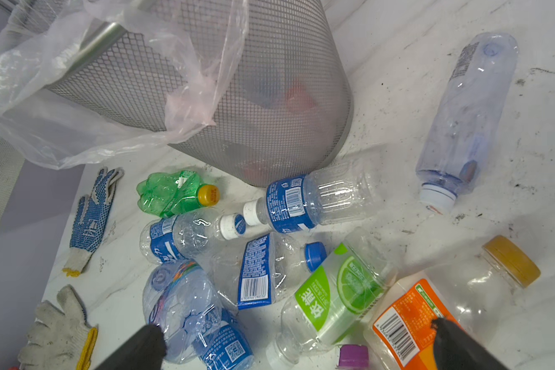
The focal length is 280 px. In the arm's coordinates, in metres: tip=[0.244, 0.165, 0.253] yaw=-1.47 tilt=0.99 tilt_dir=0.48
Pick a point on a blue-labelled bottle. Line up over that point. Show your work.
Blue-labelled bottle: pixel (452, 162)
Where the gripper would land: (400, 319)
Error right in the picture ~ 0.069 m
Error up in the picture ~ 0.128 m
Picture right, in the arm's axes = (cos(yaw), sin(yaw)) = (cos(-1.47), sin(-1.47)) = (0.101, -0.995)
Picture up, in the arm's axes = (-sin(yaw), cos(yaw)) = (0.995, 0.101)
Move = error right * picture right + error up * picture up = 0.069 * (0.101, -0.995) + 0.128 * (0.995, 0.101) = (0.134, -0.056) m
Target = tip + move = (0.244, 0.165) + (0.134, -0.056) = (0.378, 0.109) m
Distance to move = sqrt(0.134**2 + (-0.056)**2) = 0.145 m
Lined up to begin with (within 0.02 m)? 0.145 >= 0.02, so no
